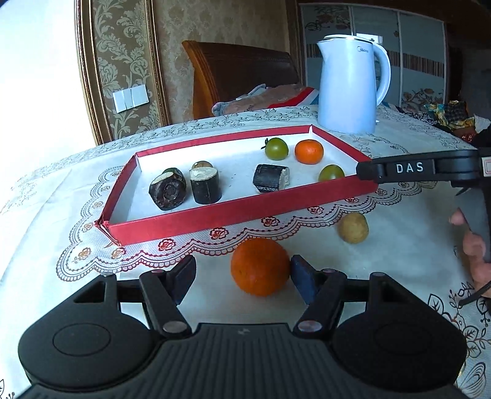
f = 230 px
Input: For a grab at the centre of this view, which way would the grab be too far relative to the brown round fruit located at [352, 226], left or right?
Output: left
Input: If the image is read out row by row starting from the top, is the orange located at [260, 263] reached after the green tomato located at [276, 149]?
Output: yes
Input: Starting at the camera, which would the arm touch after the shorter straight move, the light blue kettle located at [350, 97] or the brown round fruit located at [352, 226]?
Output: the brown round fruit
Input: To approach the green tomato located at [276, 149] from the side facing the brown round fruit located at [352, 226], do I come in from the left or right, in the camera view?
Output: right
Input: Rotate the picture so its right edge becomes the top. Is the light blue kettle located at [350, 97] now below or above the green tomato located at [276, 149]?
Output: above
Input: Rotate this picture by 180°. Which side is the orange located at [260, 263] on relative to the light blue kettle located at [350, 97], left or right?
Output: right
